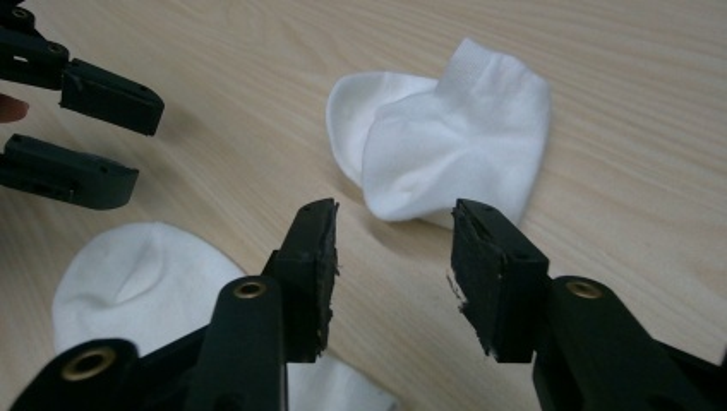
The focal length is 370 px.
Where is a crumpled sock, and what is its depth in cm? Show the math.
Position in the image: (446, 136)
Opposite edges: (330, 133), (547, 133)
Span in the image = 547 − 330 = 217 px
True span ≈ 9.8 cm
Distance = focal length × true span / span in the image = 370 × 9.8 / 217 = 16.7 cm
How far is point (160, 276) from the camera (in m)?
0.163
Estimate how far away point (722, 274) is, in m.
0.140
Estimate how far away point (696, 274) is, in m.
0.141
